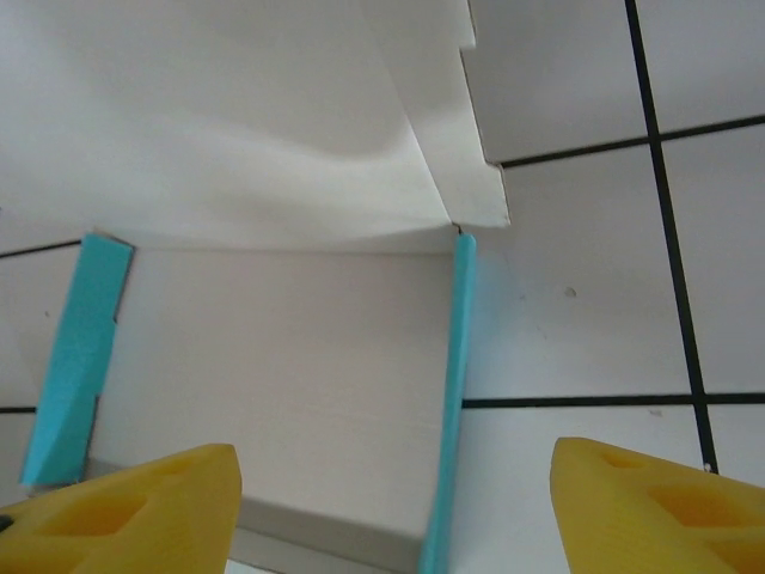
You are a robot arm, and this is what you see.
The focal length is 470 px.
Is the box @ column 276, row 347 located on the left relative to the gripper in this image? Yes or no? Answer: yes
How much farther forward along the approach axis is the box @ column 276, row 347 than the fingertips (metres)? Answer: 0.120 metres
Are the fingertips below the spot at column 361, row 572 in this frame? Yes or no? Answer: no
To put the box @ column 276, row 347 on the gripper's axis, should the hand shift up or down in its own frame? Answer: down
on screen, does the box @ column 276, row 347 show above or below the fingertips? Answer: above
